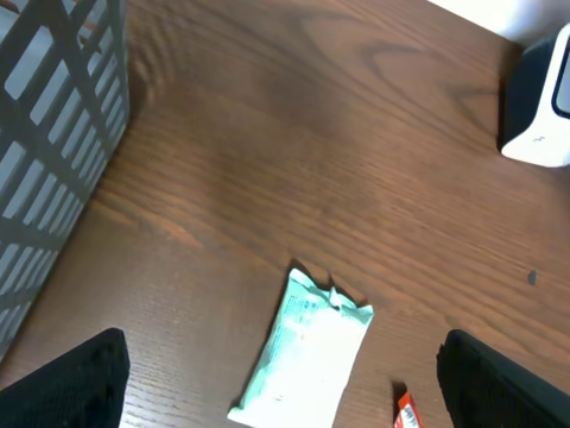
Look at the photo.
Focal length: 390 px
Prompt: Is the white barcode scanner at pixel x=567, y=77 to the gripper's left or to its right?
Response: right

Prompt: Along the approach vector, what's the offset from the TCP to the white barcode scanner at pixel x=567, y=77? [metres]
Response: 0.32

